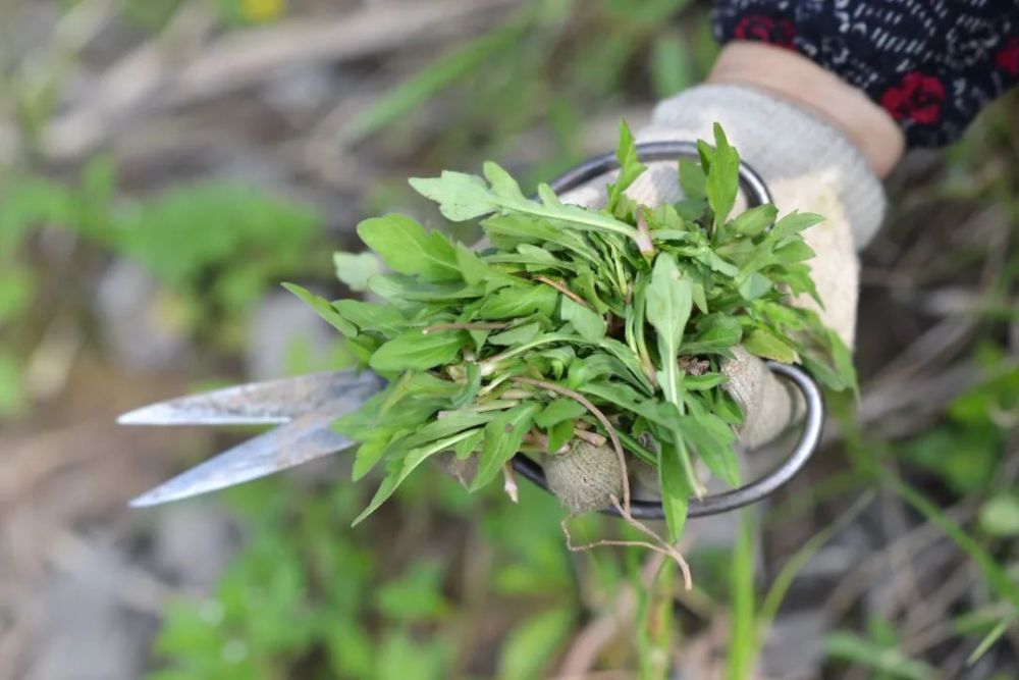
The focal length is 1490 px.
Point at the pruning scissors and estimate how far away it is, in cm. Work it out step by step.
Location: (352, 391)
Opposite edges: (122, 422), (795, 366)
Size in pixels = sqrt((795 - 122)^2 + (422 - 366)^2) = 675 px
Actual size ≈ 19.4 cm
Distance from the camera = focal length * actual size / size in pixels = 1490 * 19.4 / 675 = 42.8 cm
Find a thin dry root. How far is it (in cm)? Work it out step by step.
Location: (643, 529)
Opposite edges: (562, 518), (689, 565)
Size in pixels = sqrt((689 - 562)^2 + (565 - 518)^2) = 135 px
Actual size ≈ 3.4 cm
Distance from the camera = focal length * actual size / size in pixels = 1490 * 3.4 / 135 = 37.5 cm
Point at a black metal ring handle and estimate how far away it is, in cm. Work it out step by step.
Location: (785, 371)
Opposite edges: (647, 145), (742, 506)
Size in pixels = sqrt((742 - 647)^2 + (506 - 145)^2) = 373 px
Actual size ≈ 10.2 cm
Distance from the camera = focal length * actual size / size in pixels = 1490 * 10.2 / 373 = 40.7 cm
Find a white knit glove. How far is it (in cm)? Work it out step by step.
Location: (793, 186)
Opposite edges: (741, 88), (796, 415)
Size in pixels = sqrt((796 - 741)^2 + (415 - 88)^2) = 332 px
Actual size ≈ 9.9 cm
Distance from the camera = focal length * actual size / size in pixels = 1490 * 9.9 / 332 = 44.4 cm
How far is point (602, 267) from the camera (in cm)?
38.3
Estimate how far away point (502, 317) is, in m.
0.38
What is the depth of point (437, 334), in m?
0.38
